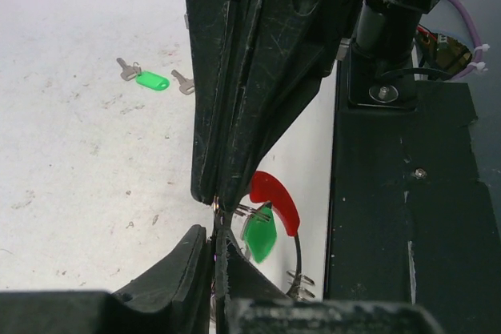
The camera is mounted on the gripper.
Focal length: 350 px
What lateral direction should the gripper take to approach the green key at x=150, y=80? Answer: left
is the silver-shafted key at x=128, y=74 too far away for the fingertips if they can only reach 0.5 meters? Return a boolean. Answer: False
